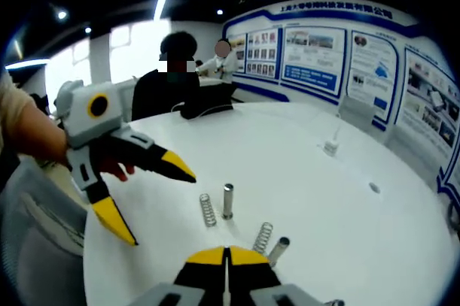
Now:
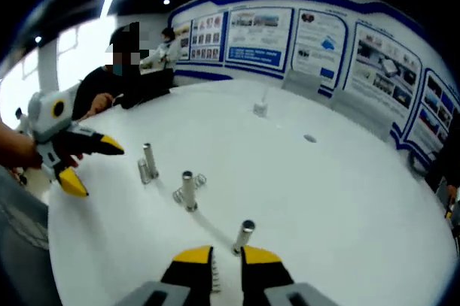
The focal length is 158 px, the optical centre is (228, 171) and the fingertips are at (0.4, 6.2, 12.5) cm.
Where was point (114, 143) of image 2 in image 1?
[182, 165]
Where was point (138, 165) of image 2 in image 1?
[199, 199]
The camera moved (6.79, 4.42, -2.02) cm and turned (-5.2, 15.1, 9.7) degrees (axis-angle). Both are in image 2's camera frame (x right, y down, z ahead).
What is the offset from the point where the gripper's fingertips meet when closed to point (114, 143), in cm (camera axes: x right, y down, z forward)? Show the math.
Same point in image 1: (182, 165)
Lens distortion: too large to triangulate
Depth by eye ≈ 20.1 cm
Right of the camera ≈ -17.9 cm
Down from the camera ≈ -4.5 cm
From the fingertips = (right, down, depth) - fingertips = (-17.9, -4.5, 20.1) - (0.4, 6.2, 12.5) = (-18.3, -10.7, 7.6) cm
If I closed now, would that point be between the fingertips? no
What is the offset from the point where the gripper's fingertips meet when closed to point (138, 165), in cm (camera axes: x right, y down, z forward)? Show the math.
Same point in image 1: (199, 199)
Lens distortion: noticeable, but triangulation still works here
Corrected for the turn = (199, 199) rotated by (5.2, -15.1, -9.7) degrees = (158, 195)
Disparity in y = 195 - 165 = 30 px
Pixels from centre = 195 - 171 = 24 px
Depth = (focal length · move down - pixels from centre · move ahead) / disparity = (158 · 4.42 - 24 · (-2.02)) / 30 = (698.36 - (-48.48)) / 30 = 746.84 / 30 = 24.9 cm
Right of the camera ≈ -16.0 cm
Down from the camera ≈ -1.0 cm
From the fingertips = (right, down, depth) - fingertips = (-16.0, -1.0, 24.9) - (0.4, 6.2, 12.5) = (-16.4, -7.2, 12.4) cm
If I closed now, would that point be between the fingertips? no
